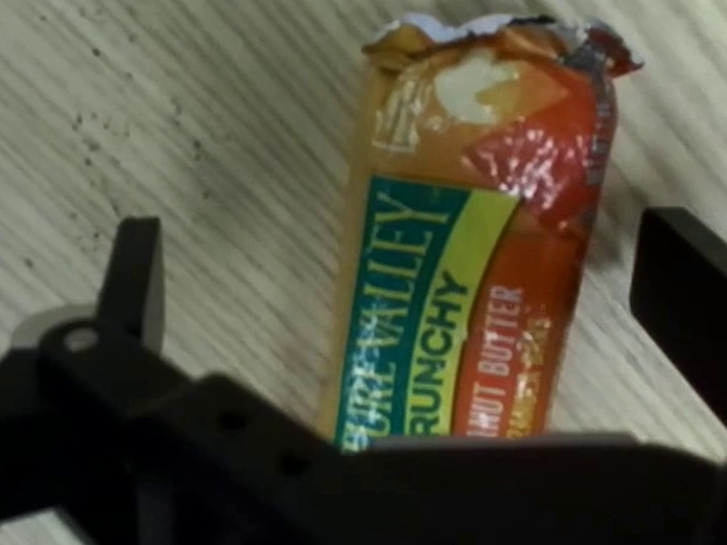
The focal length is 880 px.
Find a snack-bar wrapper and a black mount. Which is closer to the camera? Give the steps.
Snack-bar wrapper: at (485, 129), depth ≈ 14.6 cm
Black mount: at (207, 496), depth ≈ 8.6 cm
Depths: 8.6 < 14.6
Closer to the camera: black mount
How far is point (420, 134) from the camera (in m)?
0.148
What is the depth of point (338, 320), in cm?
16.1
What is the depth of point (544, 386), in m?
0.155
